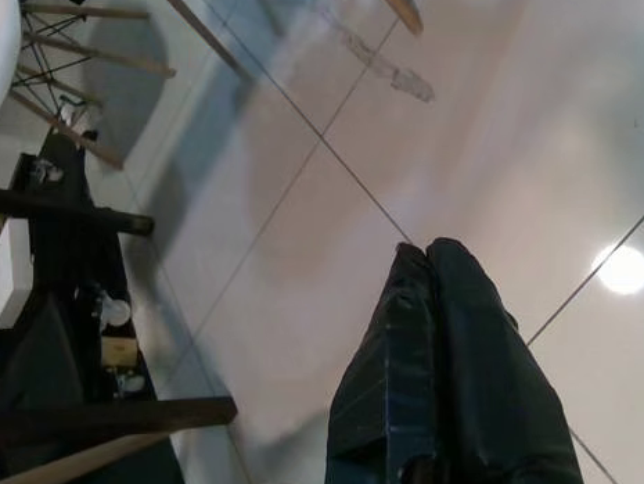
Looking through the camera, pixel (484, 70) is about 0.81 m away.
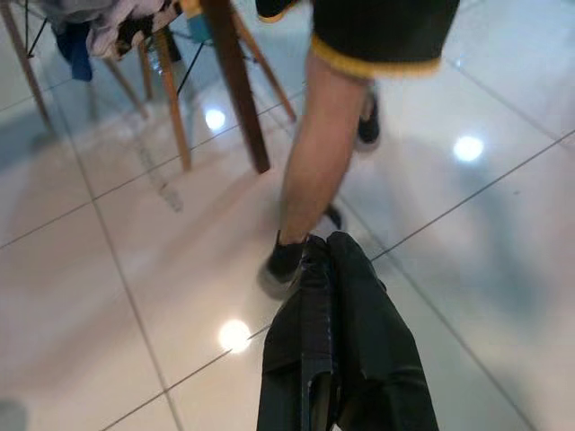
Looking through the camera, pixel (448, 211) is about 0.88 m away.
